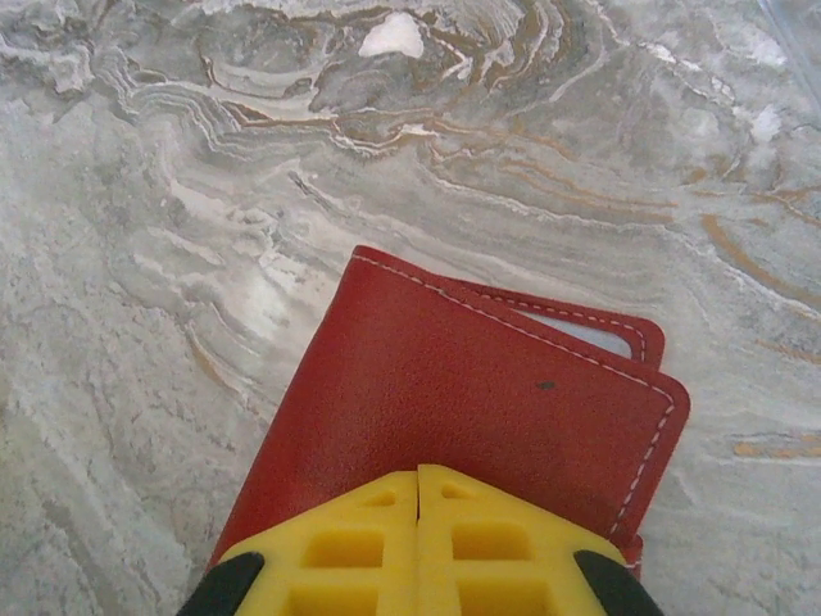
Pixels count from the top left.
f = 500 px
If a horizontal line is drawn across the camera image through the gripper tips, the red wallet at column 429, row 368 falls above it.
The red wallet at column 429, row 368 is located 24 mm from the end effector's fingertips.
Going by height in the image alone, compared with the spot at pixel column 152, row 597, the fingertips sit higher.
